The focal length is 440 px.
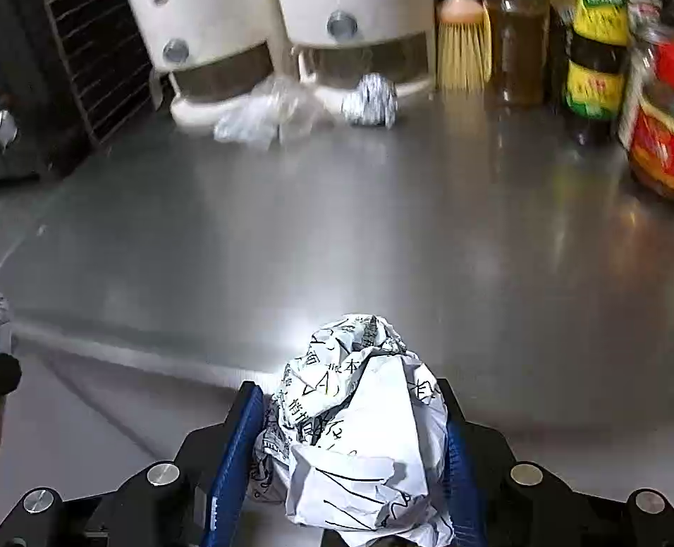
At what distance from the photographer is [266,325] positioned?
9.58 inches

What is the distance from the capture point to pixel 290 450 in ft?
0.319

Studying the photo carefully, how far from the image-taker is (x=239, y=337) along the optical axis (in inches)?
9.42

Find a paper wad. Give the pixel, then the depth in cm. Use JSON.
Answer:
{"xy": [362, 444], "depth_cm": 9.5}

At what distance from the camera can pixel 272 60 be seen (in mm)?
449

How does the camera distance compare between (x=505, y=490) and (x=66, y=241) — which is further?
(x=66, y=241)

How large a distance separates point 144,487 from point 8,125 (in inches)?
19.95

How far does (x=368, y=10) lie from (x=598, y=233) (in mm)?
264

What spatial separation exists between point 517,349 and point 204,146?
1.150 ft

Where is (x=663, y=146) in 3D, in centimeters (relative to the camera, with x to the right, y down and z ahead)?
(23.3, -9.3, 23.6)

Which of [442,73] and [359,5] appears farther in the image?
[442,73]

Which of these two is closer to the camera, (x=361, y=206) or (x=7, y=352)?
(x=7, y=352)

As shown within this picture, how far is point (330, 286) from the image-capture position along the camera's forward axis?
0.841 ft

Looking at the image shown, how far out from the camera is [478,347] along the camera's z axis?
212 mm

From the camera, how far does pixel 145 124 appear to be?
1.633ft

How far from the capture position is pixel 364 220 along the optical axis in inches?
11.57

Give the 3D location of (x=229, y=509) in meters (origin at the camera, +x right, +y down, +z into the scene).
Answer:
(-0.022, 0.047, 0.076)

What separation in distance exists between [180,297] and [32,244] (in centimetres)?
22.2
